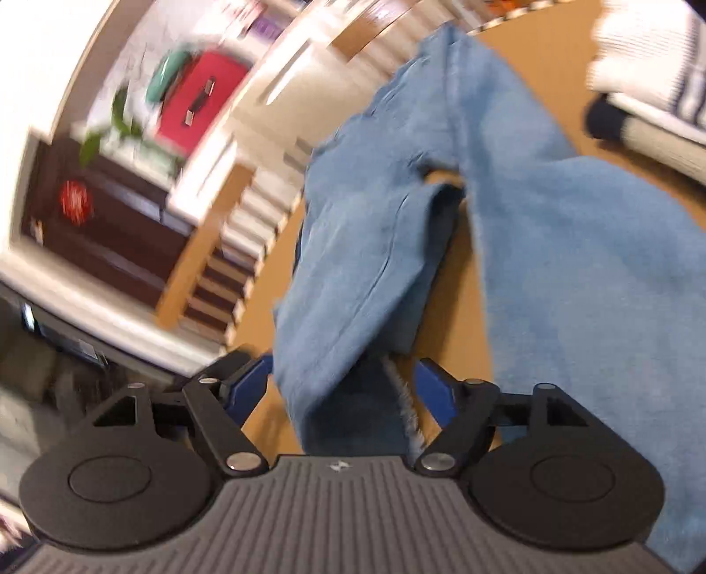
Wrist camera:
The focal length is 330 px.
| the point at 442,443 z distance from camera | 6.5cm |
| nearest pick (the point at 486,405, the point at 522,458) | the point at 522,458 |
| measured depth of the point at 148,444 | 5.6cm |
